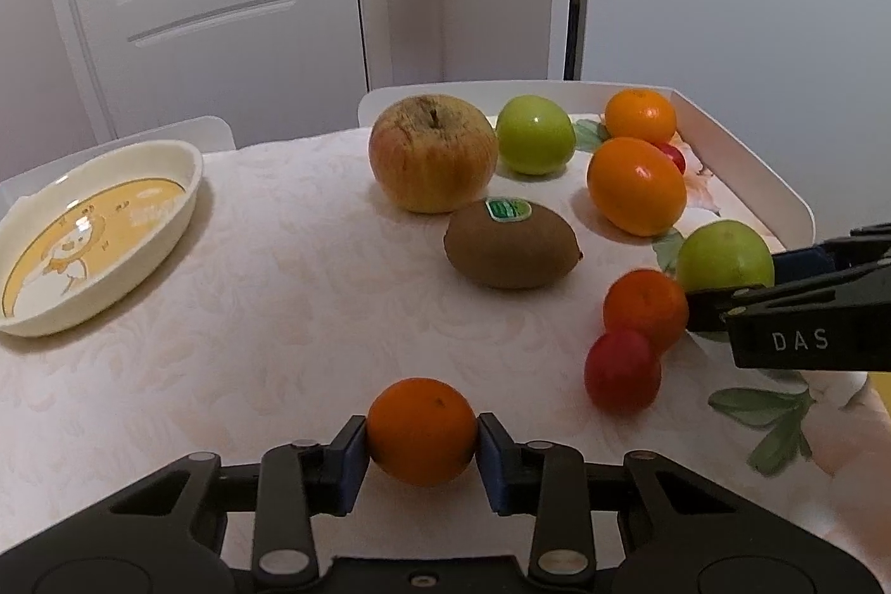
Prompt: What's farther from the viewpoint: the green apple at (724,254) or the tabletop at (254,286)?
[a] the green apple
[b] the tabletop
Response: [b]

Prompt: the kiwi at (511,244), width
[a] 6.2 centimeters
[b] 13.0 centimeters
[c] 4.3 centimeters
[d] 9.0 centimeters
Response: [c]

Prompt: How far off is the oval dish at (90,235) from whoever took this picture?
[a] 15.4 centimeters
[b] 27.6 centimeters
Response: [b]

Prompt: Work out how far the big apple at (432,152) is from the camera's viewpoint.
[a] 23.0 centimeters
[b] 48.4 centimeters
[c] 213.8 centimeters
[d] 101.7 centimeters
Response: [a]

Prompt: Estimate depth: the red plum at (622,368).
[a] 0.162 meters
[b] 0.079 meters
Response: [a]

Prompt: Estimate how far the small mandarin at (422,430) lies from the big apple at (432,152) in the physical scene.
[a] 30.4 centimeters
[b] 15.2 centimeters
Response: [b]

